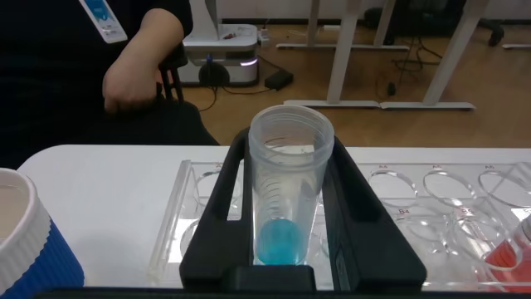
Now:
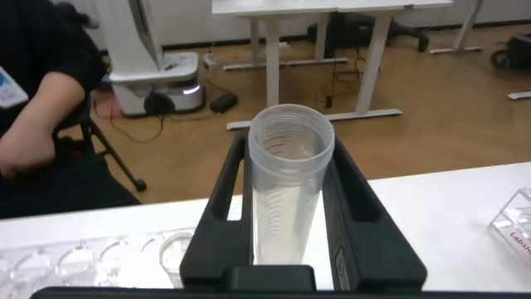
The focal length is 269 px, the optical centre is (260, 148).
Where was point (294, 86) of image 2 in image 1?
[353, 71]
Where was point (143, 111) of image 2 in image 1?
[198, 81]
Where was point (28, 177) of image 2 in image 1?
[129, 116]
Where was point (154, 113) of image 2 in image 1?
[208, 84]
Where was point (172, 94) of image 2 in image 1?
[229, 65]
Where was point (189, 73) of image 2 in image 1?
[249, 44]
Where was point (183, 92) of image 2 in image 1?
[241, 64]
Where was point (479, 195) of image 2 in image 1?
out of view
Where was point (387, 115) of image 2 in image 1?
[457, 109]
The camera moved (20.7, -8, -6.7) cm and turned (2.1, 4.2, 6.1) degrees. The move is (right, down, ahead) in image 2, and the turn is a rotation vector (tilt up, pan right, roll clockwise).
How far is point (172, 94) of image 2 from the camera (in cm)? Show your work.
Same point in image 1: (229, 65)
Lens distortion: small
Without the rotation = (229, 65) rotated by (-2.1, -4.2, -6.1) degrees = (201, 80)
Shift in x = 201 - 172 = 29 px
Pixels from centre = 201 - 260 = -59 px
Depth = (focal length * move right - pixels from centre * move ahead) / shift = (269 * 20.7 - (-59) * (-6.7)) / 29 = (5568.3 - 395.3) / 29 = 5173 / 29 = 178.4 cm
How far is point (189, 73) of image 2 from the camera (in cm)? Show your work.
Same point in image 1: (249, 44)
Lens distortion: small
Without the rotation = (249, 44) rotated by (-2.1, -4.2, -6.1) degrees = (219, 57)
Shift in x = 219 - 189 = 30 px
Pixels from centre = 219 - 260 = -41 px
Depth = (focal length * move right - pixels from centre * move ahead) / shift = (269 * 20.7 - (-41) * (-6.7)) / 30 = (5568.3 - 274.7) / 30 = 5293.6 / 30 = 176.5 cm
